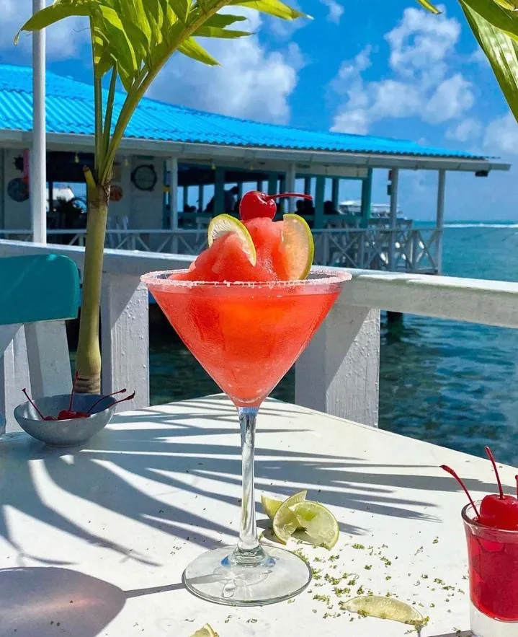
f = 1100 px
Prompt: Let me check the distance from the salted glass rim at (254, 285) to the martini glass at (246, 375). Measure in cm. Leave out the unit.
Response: 6.5

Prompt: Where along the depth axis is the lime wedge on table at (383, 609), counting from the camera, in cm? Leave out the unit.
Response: 57.7

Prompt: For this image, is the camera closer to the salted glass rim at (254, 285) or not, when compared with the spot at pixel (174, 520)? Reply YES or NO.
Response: YES.

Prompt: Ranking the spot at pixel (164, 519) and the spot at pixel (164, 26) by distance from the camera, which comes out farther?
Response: spot at pixel (164, 26)

